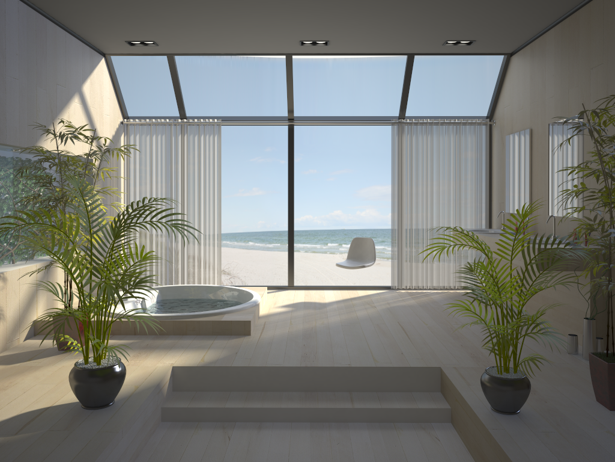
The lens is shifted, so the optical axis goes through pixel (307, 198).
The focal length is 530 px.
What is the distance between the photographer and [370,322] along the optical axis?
490cm

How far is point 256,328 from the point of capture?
469 cm

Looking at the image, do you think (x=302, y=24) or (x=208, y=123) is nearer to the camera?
(x=302, y=24)

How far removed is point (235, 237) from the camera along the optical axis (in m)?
16.6

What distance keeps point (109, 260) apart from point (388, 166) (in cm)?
1435

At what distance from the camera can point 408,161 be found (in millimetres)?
6510

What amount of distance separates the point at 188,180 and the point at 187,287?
4.34 feet

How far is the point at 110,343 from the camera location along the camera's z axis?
4.21 meters

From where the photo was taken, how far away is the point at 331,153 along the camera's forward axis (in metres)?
16.9

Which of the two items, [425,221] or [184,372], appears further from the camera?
[425,221]

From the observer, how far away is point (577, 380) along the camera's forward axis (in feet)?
11.0

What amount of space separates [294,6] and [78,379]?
10.6ft

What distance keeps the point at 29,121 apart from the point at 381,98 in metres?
13.4

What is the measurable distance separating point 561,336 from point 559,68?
2349mm

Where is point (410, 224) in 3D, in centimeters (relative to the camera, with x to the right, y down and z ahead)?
(127, 31, 654)

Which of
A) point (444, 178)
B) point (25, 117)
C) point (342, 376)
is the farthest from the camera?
point (444, 178)

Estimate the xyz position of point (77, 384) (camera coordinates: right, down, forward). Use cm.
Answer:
(-123, 99, 284)

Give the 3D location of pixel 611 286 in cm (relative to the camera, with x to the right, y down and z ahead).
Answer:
(162, 46, 284)

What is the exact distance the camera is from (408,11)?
181 inches

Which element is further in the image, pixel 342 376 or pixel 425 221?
pixel 425 221

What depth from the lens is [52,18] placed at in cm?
475

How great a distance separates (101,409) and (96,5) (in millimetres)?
3236

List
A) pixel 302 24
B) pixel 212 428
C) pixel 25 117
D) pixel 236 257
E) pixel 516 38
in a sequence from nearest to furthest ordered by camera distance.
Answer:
pixel 212 428
pixel 25 117
pixel 302 24
pixel 516 38
pixel 236 257
